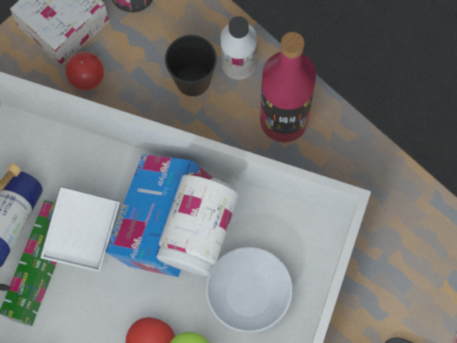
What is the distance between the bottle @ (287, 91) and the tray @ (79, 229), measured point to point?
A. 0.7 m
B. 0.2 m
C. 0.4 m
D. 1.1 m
C
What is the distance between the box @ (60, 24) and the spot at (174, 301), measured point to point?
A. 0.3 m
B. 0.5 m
B
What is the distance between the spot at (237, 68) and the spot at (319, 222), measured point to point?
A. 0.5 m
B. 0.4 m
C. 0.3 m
C
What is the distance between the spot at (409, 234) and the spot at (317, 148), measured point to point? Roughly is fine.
0.2 m
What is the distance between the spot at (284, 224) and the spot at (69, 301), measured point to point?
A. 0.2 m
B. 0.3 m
B
